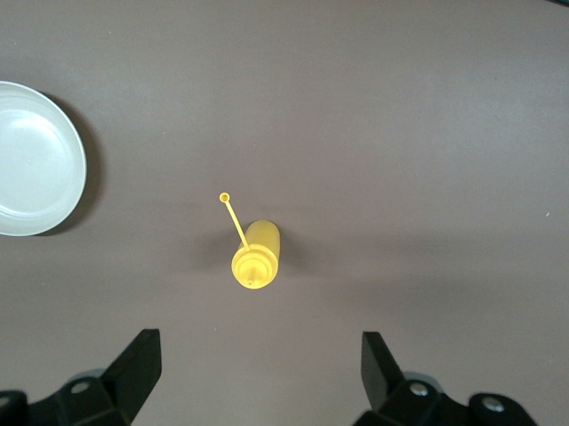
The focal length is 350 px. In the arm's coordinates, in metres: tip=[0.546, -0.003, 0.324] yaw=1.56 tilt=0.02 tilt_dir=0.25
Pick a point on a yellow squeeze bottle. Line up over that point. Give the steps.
Yellow squeeze bottle: at (255, 259)
Going straight down, the gripper lands at: (274, 237)
Offset right in the image: about -0.017 m
Offset up in the image: about -0.009 m
Image right, in the arm's axes = (cos(yaw), sin(yaw)) = (cos(1.56), sin(1.56)) = (0.011, 1.000)
Image up, in the arm's axes = (-sin(yaw), cos(yaw)) = (-1.000, 0.011)
Move = offset right * image right + offset up * image up = -0.017 * (0.011, 1.000) + (-0.009) * (-1.000, 0.011) = (0.009, -0.017) m
Goal = tip + move = (0.546, -0.003) + (0.009, -0.017) = (0.555, -0.020) m
Length of the move = sqrt(0.009^2 + (-0.017)^2) = 0.019 m
Already lined up (within 0.02 m)? 0.019 < 0.02, so yes
